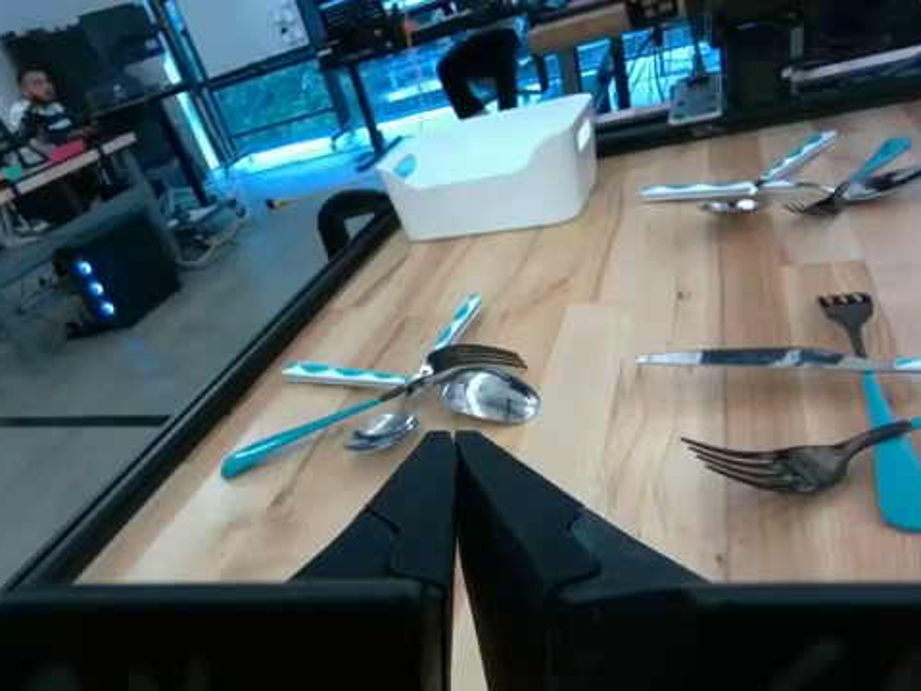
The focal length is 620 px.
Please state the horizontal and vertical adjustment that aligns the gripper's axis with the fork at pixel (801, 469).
To line the gripper up with the fork at pixel (801, 469) in its own frame, it should move 6.2 inches right and 3.0 inches down.
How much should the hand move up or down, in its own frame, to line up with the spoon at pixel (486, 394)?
For the arm to point straight at the spoon at pixel (486, 394), its up/down shift in the gripper's frame is 3.7 inches down.
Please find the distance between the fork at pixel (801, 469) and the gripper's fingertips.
The fingertips are 8.5 inches from the fork at pixel (801, 469).
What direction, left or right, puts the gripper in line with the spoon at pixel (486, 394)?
Right, that's it.
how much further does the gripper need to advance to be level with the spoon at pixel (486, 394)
9.4 inches.
